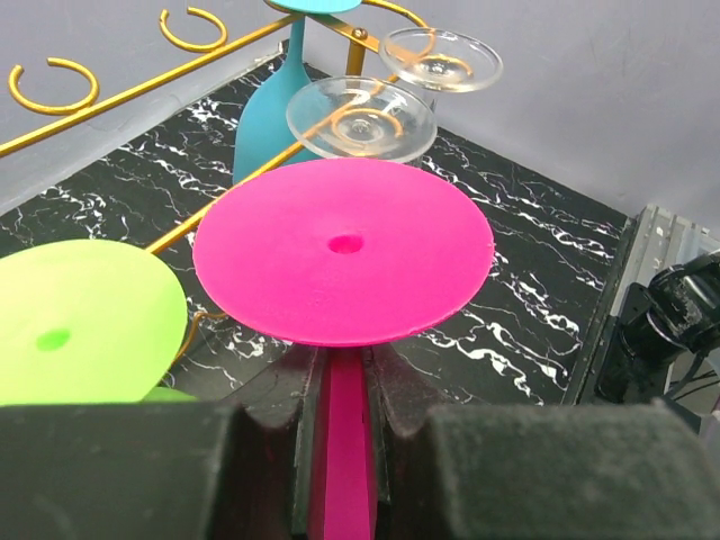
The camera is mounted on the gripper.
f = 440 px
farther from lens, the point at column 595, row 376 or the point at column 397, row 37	point at column 595, row 376
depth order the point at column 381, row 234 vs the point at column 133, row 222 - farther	point at column 133, row 222
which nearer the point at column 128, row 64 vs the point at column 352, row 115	point at column 352, row 115
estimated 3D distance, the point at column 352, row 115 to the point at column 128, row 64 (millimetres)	585
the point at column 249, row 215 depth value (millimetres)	121
